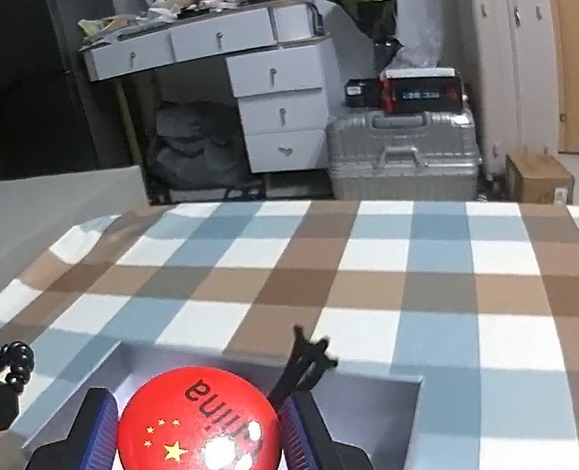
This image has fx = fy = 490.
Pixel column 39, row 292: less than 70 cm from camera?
Yes
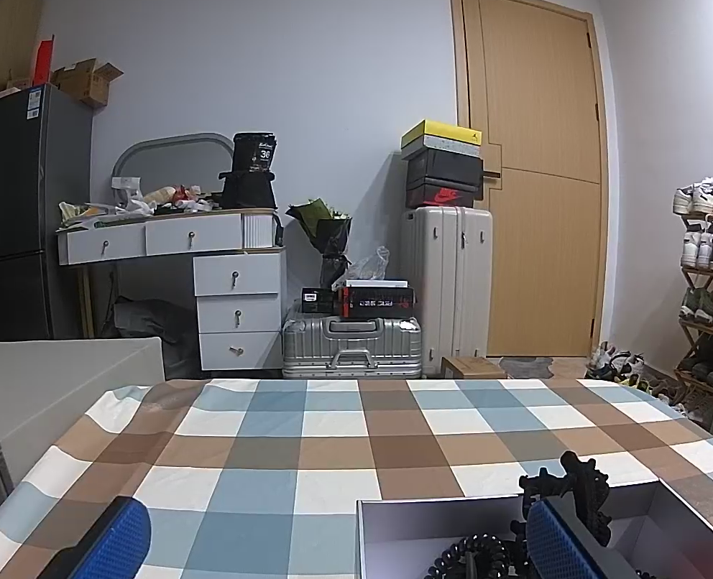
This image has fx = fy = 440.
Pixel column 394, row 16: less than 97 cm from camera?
No
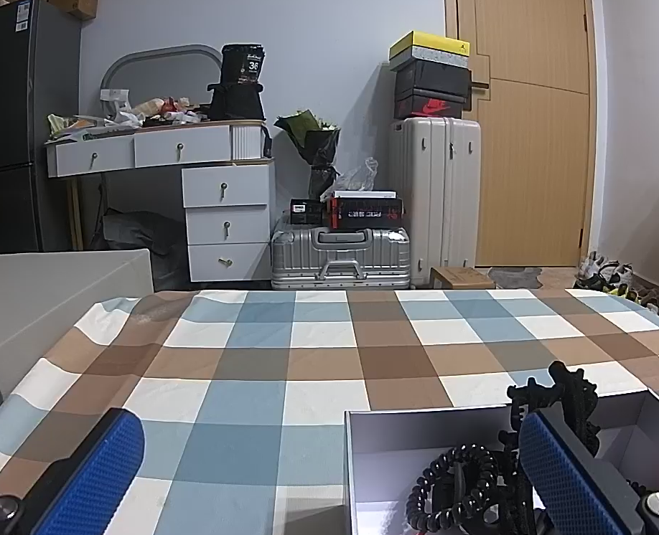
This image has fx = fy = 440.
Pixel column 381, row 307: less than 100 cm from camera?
Yes
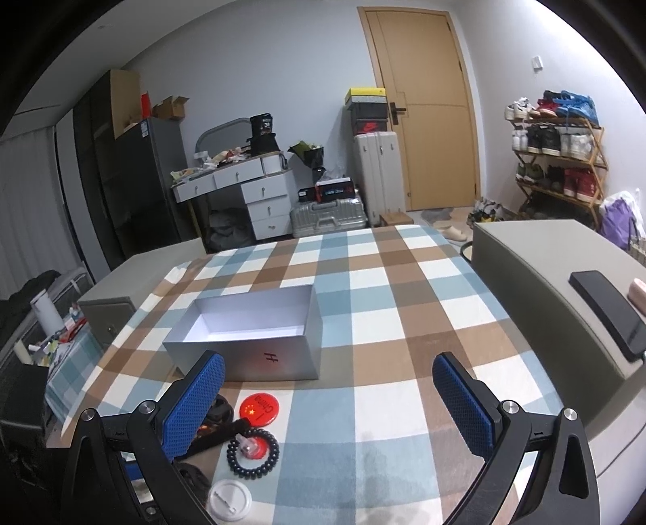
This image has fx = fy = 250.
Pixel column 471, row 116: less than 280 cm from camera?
Yes
